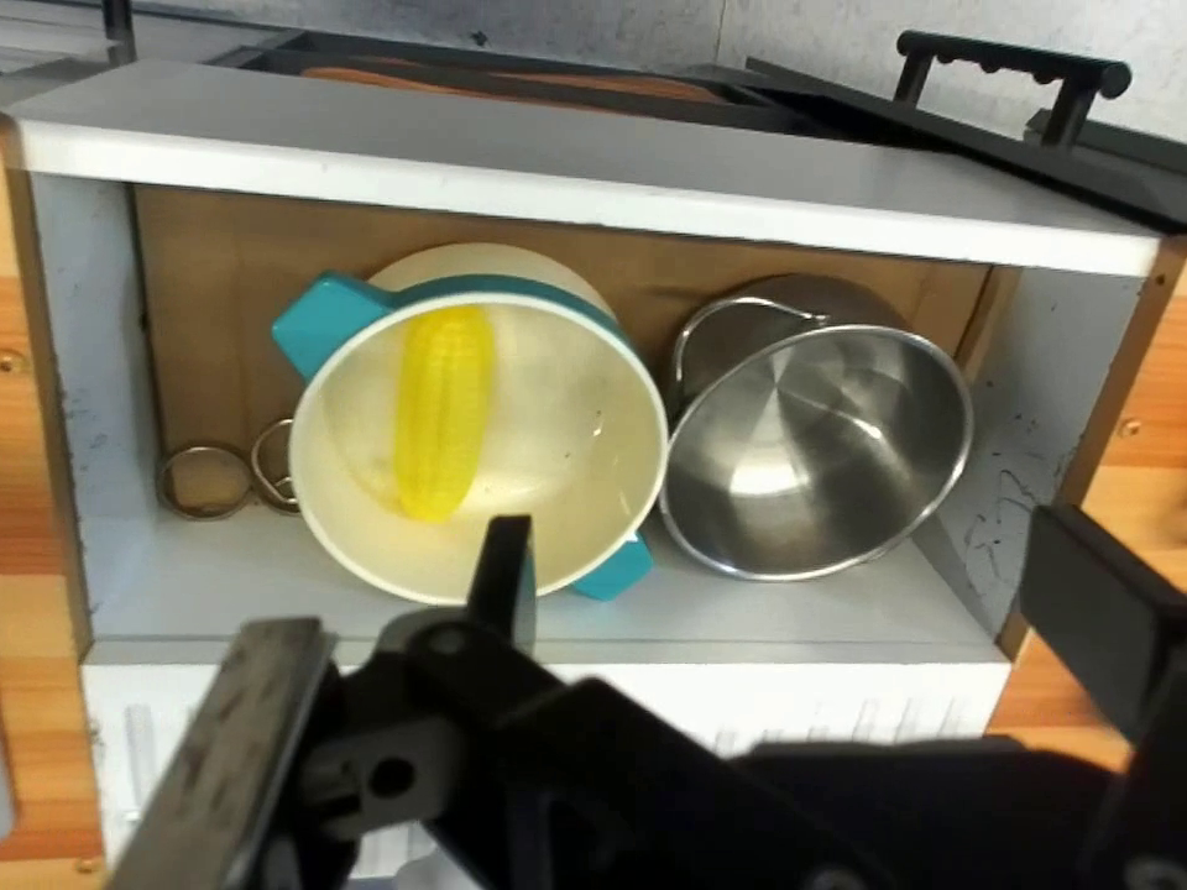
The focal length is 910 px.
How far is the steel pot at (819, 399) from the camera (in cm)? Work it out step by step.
Real size ≈ 12.4 cm
Edges: (806, 577), (831, 278)
Size in the image = √((831 - 806)² + (577 - 278)²) = 300 px
Distance from the camera = focal length × real size / size in the image = 910 × 12.4 / 300 = 37.6 cm
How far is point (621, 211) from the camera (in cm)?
25.6
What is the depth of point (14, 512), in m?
0.25
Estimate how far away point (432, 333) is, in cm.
31.4
